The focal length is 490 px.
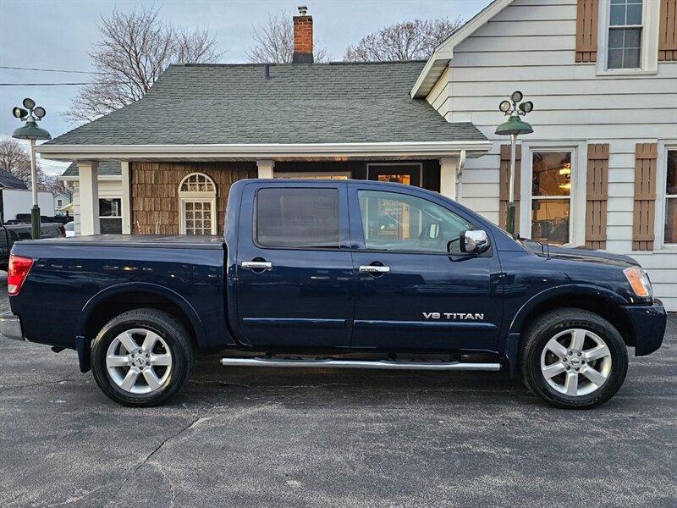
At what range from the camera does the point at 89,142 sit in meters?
7.89

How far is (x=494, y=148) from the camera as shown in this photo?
823cm

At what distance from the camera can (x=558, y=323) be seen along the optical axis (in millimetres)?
3916

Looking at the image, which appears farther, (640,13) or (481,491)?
(640,13)

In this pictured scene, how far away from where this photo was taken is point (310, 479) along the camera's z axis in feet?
9.68

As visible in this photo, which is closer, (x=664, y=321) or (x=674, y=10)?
(x=664, y=321)

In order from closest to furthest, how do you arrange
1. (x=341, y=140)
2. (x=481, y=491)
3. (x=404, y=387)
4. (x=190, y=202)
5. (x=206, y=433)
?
(x=481, y=491) < (x=206, y=433) < (x=404, y=387) < (x=341, y=140) < (x=190, y=202)

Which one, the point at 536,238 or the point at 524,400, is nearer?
the point at 524,400

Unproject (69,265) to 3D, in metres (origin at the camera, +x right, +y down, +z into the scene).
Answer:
(-2.17, 0.09, 3.98)

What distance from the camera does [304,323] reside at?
13.1ft

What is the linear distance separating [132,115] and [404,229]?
7.35 metres

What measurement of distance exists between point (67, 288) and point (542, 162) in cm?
745

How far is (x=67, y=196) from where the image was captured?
68.2 metres

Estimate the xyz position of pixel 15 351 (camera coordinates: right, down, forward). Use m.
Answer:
(-3.92, 1.19, 5.98)

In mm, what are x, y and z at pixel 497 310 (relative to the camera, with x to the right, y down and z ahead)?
(1264, 448, 3920)

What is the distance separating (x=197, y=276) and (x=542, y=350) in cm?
284

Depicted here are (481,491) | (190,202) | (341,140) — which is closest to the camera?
(481,491)

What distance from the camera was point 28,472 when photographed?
3025mm

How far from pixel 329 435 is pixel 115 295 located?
2067 mm

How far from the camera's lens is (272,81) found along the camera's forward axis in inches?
449

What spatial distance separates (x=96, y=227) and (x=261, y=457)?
256 inches

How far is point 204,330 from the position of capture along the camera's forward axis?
4051 mm

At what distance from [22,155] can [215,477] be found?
265ft
